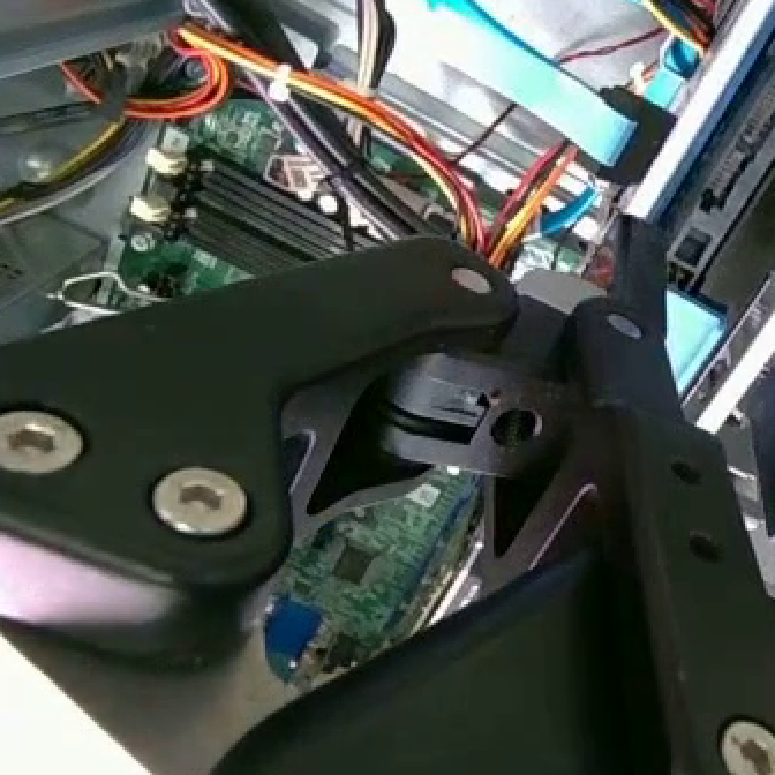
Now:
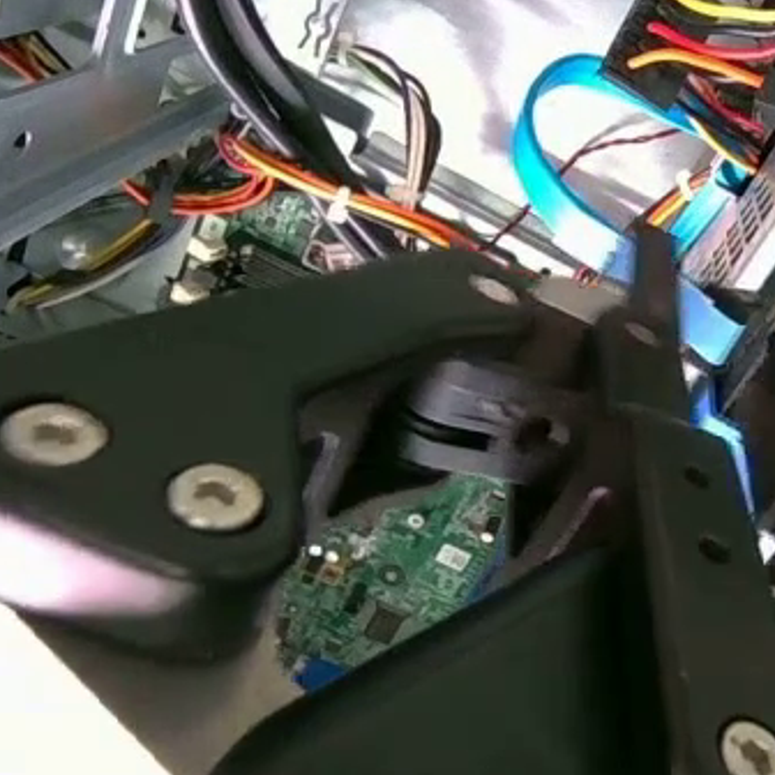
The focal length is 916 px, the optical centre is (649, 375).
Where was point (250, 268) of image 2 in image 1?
[211, 183]
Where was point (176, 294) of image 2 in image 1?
[137, 208]
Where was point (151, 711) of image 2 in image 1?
on the gripper
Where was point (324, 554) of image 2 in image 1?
hidden
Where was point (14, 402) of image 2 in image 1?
on the gripper
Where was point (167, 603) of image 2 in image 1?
on the gripper
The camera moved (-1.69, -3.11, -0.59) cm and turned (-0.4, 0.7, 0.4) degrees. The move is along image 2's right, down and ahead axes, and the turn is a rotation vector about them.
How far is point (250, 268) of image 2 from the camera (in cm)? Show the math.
Match in image 1: (211, 183)
Lens distortion: small
With the camera's turn undone = (211, 183) rotated by (0.4, -0.7, -0.4) degrees = (195, 178)
Parallax in y = 178 - 268 = -90 px
Pixels from centre = 178 - 375 = -197 px
Depth = (focal length × move down - pixels from centre × move ahead) / parallax = (916 × (-3.11) - (-197) × (-0.59)) / (-90) = (-2848.76 - 116.23) / (-90) = -2964.99 / (-90) = 32.9 cm
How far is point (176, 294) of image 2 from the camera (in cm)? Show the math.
Match in image 1: (137, 208)
Lens distortion: small
With the camera's turn undone = (137, 208) rotated by (0.4, -0.7, -0.4) degrees = (120, 204)
Parallax in y = 204 - 294 = -90 px
Pixels from centre = 204 - 375 = -171 px
Depth = (focal length × move down - pixels from centre × move ahead) / parallax = (916 × (-3.11) - (-171) × (-0.59)) / (-90) = (-2848.76 - 100.89) / (-90) = -2949.65 / (-90) = 32.8 cm
